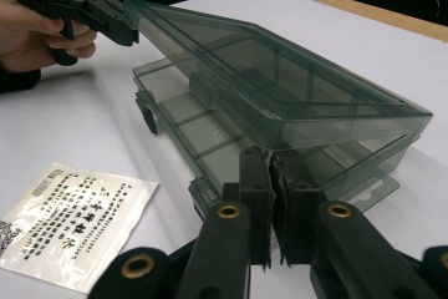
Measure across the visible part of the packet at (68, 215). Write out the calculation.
Physical size: about 7.8 cm
Endpoints: (48, 281), (81, 173)
Apparent size = sqrt((81 - 48)^2 + (281 - 173)^2) = 113 px
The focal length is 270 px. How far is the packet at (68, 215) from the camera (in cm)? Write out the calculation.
Depth = focal length * physical size / apparent size = 270 * 7.8 / 113 = 18.6 cm
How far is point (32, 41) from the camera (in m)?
0.281
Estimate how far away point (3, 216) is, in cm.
18.7
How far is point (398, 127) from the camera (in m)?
0.145
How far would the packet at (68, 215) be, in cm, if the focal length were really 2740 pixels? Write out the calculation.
Depth = focal length * physical size / apparent size = 2740 * 7.8 / 113 = 189.1 cm
